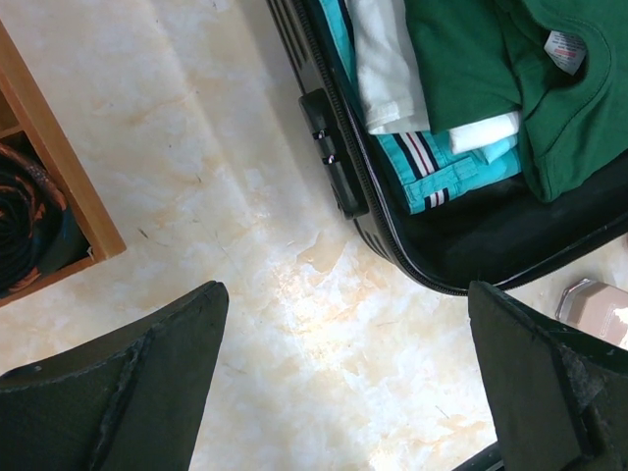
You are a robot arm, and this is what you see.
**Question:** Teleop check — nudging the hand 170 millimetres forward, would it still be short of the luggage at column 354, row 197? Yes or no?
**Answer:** No.

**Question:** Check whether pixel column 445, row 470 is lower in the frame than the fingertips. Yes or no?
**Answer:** Yes.

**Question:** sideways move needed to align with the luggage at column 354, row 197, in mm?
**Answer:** From here, 5 millimetres to the right.

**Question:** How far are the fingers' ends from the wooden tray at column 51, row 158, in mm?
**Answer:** roughly 207 millimetres

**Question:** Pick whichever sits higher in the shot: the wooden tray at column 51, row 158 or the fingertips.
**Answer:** The wooden tray at column 51, row 158 is higher in the shot.

